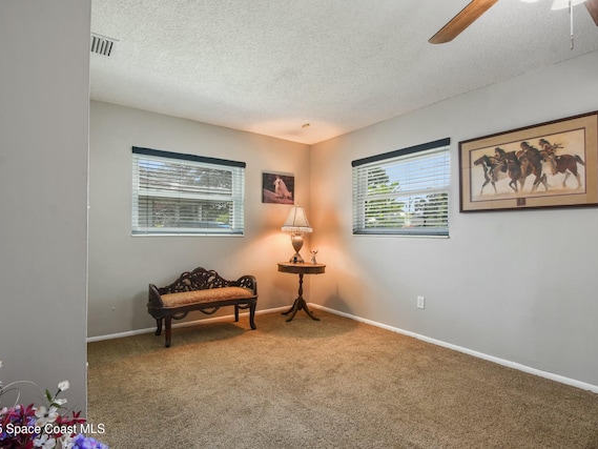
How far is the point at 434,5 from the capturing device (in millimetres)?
1926

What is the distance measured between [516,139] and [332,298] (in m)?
2.83

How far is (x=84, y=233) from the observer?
3.76 feet

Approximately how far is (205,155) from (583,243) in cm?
373

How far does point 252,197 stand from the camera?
4440 millimetres

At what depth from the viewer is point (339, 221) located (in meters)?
4.51

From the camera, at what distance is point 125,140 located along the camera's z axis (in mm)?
3589

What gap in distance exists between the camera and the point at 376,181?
4.08m

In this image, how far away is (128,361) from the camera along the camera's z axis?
9.36 feet

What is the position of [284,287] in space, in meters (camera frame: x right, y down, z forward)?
(-0.21, 0.88, 4.71)

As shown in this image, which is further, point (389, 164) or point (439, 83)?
point (389, 164)

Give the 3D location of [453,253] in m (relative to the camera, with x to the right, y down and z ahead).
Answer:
(1.48, 0.28, 3.23)

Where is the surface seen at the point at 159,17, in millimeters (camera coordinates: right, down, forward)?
(-859, -1272, 2070)

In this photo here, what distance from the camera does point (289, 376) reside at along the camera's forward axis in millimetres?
2563

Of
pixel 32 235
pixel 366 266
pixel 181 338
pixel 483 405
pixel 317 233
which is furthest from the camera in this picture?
pixel 317 233

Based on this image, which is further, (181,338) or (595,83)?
(181,338)

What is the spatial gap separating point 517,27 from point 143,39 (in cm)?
247

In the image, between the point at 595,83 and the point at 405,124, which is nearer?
the point at 595,83

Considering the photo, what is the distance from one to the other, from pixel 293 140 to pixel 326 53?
92.8 inches

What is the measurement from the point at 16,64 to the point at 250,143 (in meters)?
3.44

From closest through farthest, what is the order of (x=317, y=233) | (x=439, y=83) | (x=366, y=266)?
(x=439, y=83) < (x=366, y=266) < (x=317, y=233)

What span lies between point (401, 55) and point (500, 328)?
236 centimetres

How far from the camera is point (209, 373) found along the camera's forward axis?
2.61 meters
